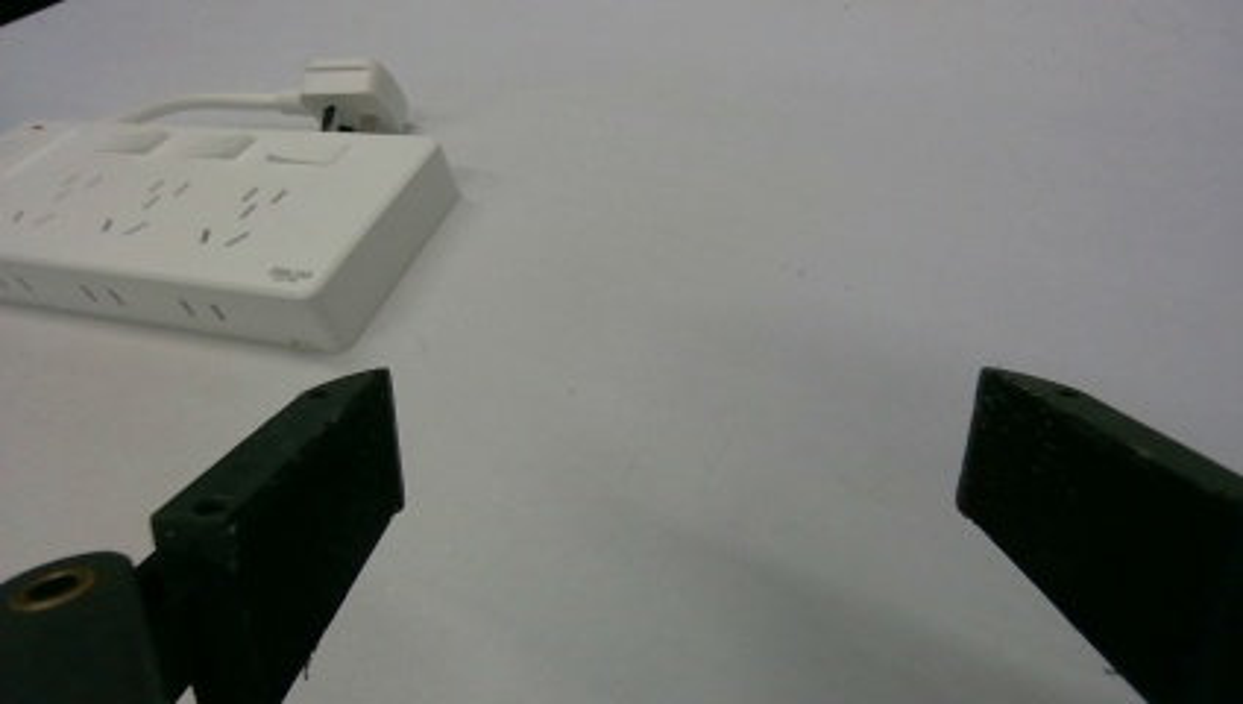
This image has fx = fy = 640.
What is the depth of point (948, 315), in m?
0.178
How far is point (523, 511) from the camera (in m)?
0.155
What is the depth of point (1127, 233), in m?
0.191
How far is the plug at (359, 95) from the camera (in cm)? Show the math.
True size ≈ 4.0 cm
Edge pixels: (300, 93), (402, 97)
Size in the image = √((402 - 300)² + (97 - 93)²) = 102 px
Distance from the camera = focal length · true size / size in the image = 640 · 4.0 / 102 = 25.1 cm
